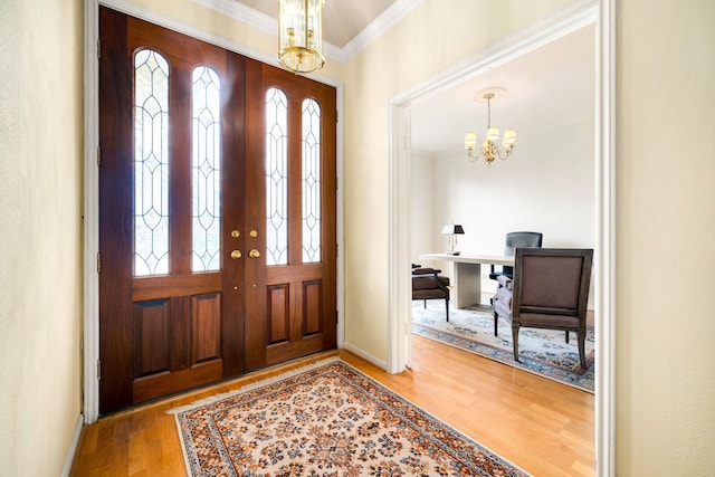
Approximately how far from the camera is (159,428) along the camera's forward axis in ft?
5.87

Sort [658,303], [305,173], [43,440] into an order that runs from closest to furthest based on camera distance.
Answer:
[43,440] < [658,303] < [305,173]

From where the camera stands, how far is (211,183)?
7.53 feet

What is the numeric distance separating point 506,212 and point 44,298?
6017 millimetres

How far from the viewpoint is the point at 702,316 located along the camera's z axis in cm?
116

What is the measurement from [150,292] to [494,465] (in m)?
2.24

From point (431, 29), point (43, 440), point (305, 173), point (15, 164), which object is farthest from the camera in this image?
point (305, 173)

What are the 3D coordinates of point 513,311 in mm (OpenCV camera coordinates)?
(1361, 634, 2695)

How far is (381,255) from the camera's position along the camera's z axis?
264cm

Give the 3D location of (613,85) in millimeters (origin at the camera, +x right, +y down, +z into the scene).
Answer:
(1118, -667, 1346)

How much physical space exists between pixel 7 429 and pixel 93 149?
1.65m

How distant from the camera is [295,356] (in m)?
2.71

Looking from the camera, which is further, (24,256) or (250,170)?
(250,170)

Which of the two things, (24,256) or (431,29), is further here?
(431,29)

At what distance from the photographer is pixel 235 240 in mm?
2381

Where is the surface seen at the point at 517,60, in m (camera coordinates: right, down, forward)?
(1.57, -1.74, 3.03)

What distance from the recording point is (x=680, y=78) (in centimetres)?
120

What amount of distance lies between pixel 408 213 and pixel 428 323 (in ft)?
5.87

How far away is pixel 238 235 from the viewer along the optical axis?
2387mm

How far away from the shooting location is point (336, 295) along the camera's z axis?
300 cm

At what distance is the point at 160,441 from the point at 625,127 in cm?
275

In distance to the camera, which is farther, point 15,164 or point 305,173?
point 305,173

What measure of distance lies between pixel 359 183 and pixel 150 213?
5.42 feet
